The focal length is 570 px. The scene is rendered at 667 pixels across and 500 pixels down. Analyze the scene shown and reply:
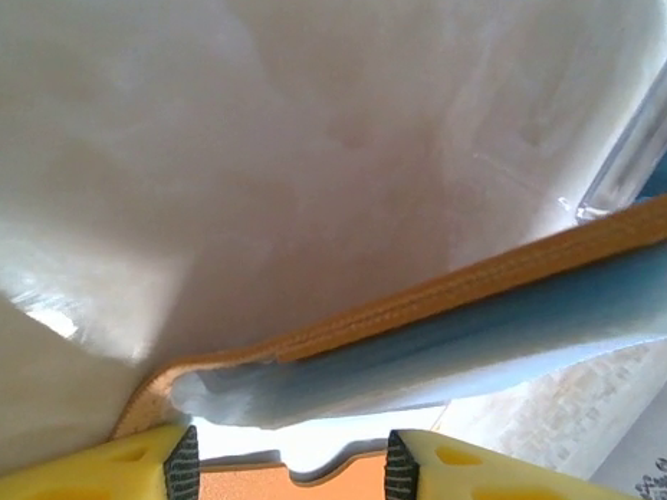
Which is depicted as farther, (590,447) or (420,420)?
(590,447)

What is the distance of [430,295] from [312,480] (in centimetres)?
7.4

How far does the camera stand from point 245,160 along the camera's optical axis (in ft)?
0.241

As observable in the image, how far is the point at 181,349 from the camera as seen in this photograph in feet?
0.276

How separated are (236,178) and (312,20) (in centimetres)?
2.2

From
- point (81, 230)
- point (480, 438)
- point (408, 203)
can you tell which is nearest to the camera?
point (81, 230)

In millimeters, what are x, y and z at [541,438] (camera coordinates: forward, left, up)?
(319, -113, -104)

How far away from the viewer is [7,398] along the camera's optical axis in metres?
0.067

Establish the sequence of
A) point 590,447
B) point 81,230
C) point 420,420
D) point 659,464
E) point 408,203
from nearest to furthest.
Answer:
point 81,230 < point 408,203 < point 420,420 < point 590,447 < point 659,464

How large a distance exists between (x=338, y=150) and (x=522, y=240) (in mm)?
83

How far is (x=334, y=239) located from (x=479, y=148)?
37 millimetres

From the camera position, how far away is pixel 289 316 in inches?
3.87

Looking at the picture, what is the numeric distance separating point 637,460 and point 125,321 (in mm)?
721

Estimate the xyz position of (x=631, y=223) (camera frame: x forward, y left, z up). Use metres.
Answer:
(0.065, -0.033, 0.003)

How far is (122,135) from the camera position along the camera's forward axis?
6.0 centimetres

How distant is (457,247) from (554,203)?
40 mm

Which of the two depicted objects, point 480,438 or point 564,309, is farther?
point 480,438

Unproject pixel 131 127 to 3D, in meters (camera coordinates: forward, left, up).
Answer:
(0.060, 0.022, 0.013)

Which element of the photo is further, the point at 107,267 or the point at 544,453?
the point at 544,453

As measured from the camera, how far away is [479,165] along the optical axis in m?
0.115

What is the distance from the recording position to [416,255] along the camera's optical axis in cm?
11.7

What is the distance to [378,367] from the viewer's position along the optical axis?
81 mm

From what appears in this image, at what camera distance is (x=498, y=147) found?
0.117 m
